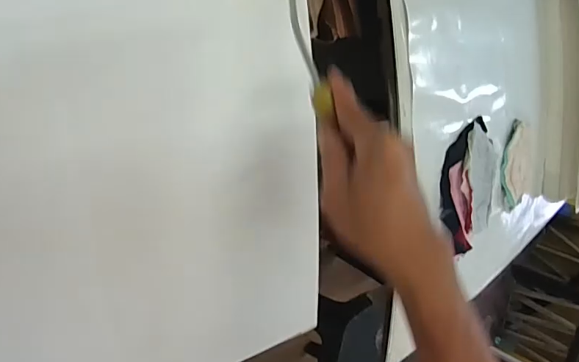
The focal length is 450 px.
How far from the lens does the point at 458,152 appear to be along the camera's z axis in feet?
1.941

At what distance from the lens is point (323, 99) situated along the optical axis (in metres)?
0.359

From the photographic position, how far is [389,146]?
309 mm

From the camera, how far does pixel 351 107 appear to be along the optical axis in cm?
34.8

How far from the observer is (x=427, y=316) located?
295 mm

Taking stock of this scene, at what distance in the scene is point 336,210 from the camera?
333 millimetres

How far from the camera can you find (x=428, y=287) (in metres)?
0.296
